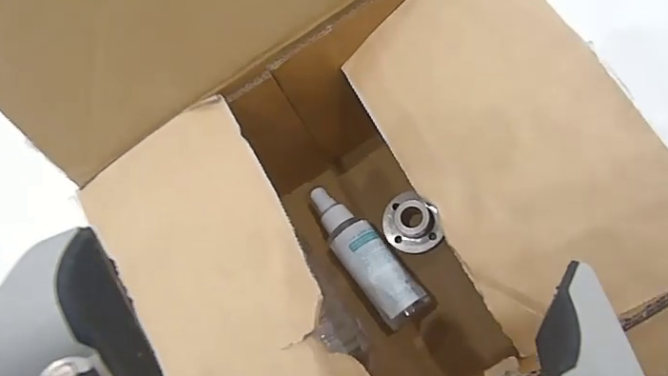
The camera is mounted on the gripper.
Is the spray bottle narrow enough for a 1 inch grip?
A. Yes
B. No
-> B.
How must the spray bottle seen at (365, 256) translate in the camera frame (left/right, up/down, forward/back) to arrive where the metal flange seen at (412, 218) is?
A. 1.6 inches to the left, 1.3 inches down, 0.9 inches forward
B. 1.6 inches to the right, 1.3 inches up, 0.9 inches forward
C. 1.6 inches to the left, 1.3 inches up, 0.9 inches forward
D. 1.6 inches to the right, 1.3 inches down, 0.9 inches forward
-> B.
